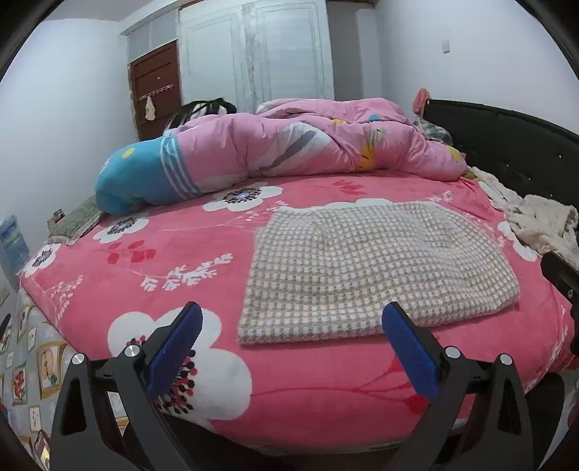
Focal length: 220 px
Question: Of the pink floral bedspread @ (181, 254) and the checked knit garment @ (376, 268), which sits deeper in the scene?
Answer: The pink floral bedspread, by depth.

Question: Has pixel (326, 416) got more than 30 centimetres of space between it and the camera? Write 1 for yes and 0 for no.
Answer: 0

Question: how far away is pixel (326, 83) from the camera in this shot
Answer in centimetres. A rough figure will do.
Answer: Pixel (326, 83) sits about 179 centimetres away.

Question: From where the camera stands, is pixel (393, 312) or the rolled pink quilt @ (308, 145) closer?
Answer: Pixel (393, 312) is closest.

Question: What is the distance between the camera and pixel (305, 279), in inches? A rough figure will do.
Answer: Looks like 12 inches.

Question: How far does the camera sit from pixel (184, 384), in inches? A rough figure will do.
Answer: Somewhere near 8 inches.

